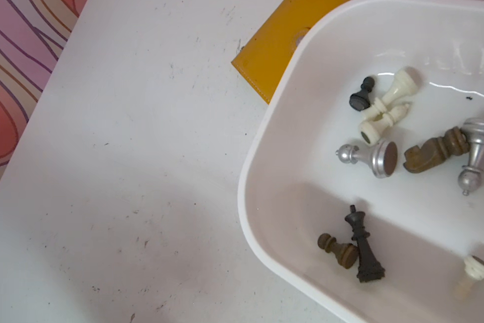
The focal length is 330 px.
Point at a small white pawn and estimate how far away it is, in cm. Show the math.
Location: (371, 130)
Endpoints: (362, 138), (400, 104)
Size in pixels = √((400 − 362)² + (138 − 104)²) = 51 px
Physical size ≈ 3.5 cm
Depth = focal length × physical size ÷ size in pixels = 330 × 3.5 ÷ 51 = 22.6 cm
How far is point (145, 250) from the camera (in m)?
0.32
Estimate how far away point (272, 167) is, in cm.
23.0
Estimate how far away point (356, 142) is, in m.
0.25
